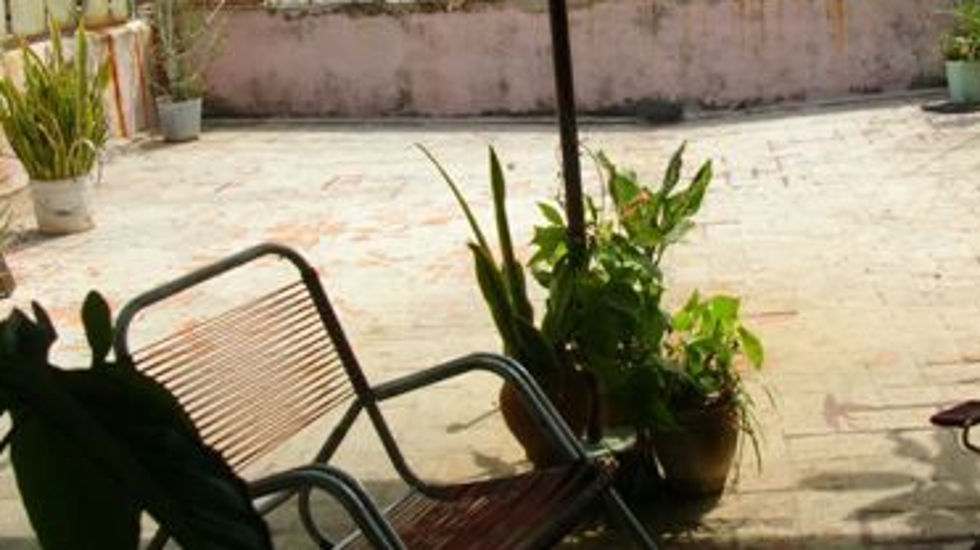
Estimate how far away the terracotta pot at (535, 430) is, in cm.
348.0
